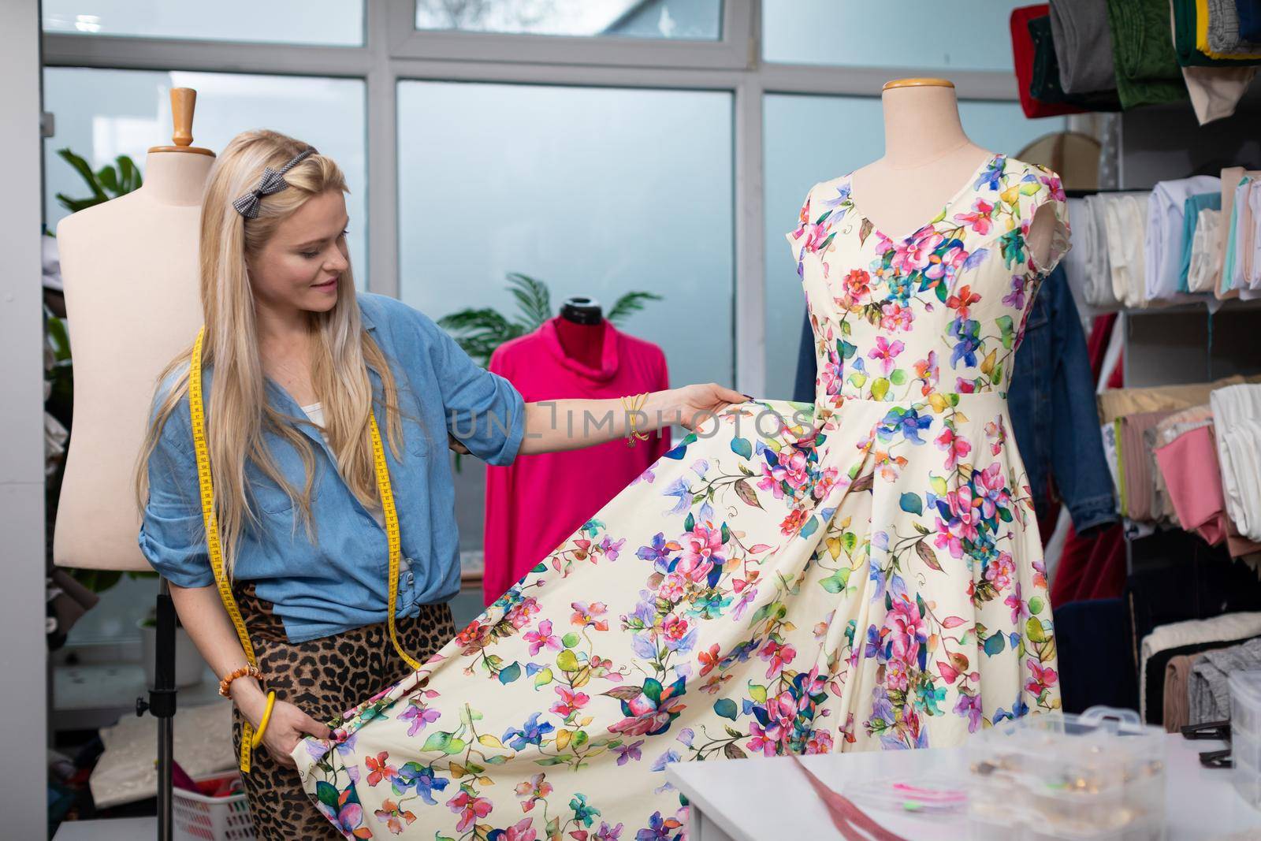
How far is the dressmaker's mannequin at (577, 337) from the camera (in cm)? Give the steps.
Endpoints: (588, 297), (588, 368)
True size ≈ 18.8 cm
Size in pixels = 368 - 297 = 71 px
Focal length ≈ 1170 px
Distance from the camera = focal length × true size / size in pixels = 1170 × 18.8 / 71 = 309.8 cm
